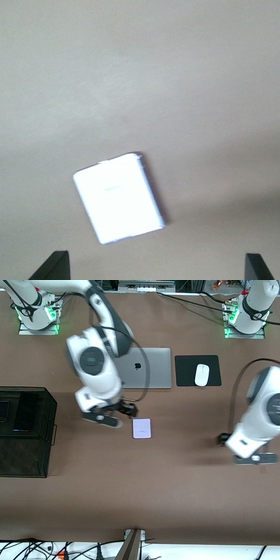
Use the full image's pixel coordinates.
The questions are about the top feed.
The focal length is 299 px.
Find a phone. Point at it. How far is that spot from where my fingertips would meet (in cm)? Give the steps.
Where the fingertips would meet: at (159, 260), depth ≈ 16.4 cm
Phone: at (119, 198), depth ≈ 32.7 cm
Forward = object depth - fingertip depth = 32.7 - 16.4 = 16.3 cm
Right of the fingertips ≈ -5.5 cm
Down from the fingertips ≈ -0.8 cm
Total distance = sqrt(forward^2 + right^2 + down^2) = sqrt(16.3^2 + (-5.5)^2 + (-0.8)^2) = 17.2 cm
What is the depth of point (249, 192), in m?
0.312
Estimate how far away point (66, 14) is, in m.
0.307
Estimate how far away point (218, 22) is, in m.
0.293
